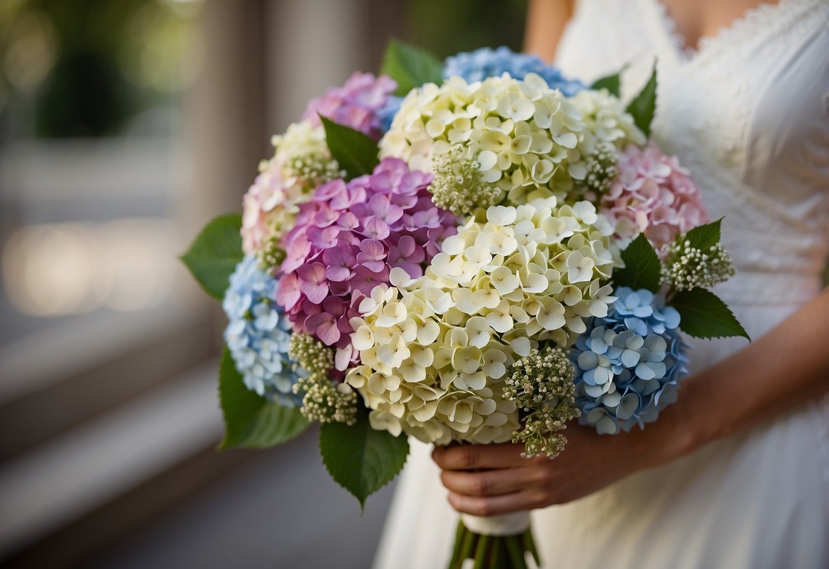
How long does the baby's breath sprig located at (542, 400) measure from end to end? about 2.7 inches
How long does the cream hydrangea located at (480, 319) measure from end to end? about 7.8 inches
How long does the pink hydrangea located at (357, 246) measure from end to end? about 5.3 inches
Taking depth into account, what's the distance between the white ribbon wrap located at (498, 523) and the baby's breath sprig located at (542, 400)? about 7.0 inches
how far apart the cream hydrangea located at (480, 319) and the pink hydrangea located at (357, 246) about 3.9 inches
To grasp the baby's breath sprig located at (542, 400), what opening width is needed? about 1.8 inches
